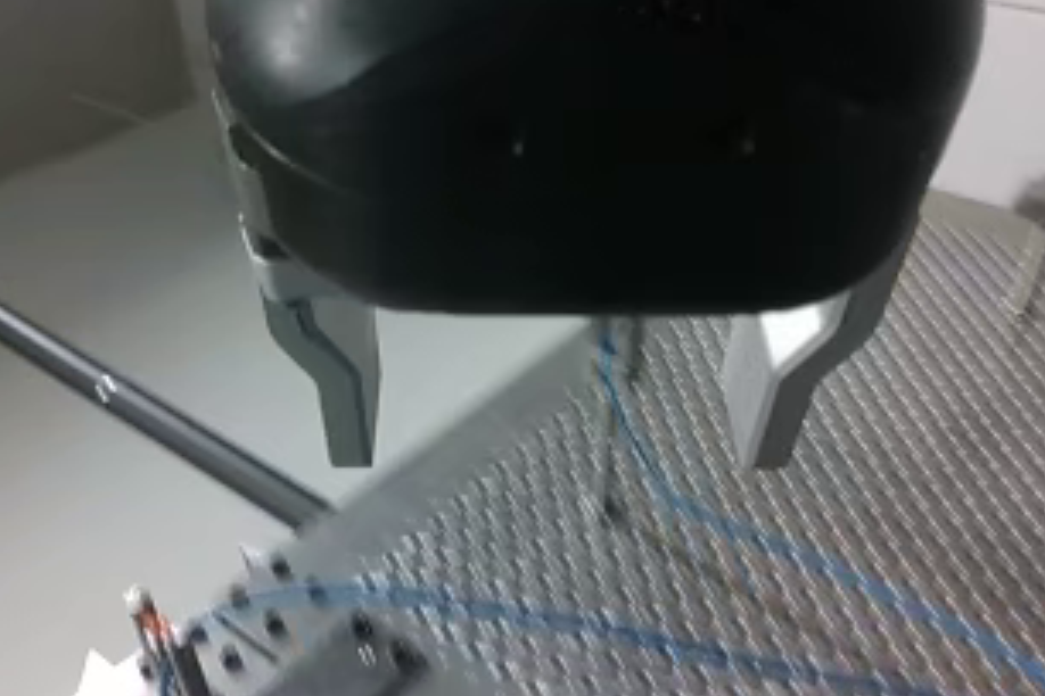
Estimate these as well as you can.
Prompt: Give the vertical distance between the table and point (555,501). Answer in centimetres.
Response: 0.0 cm

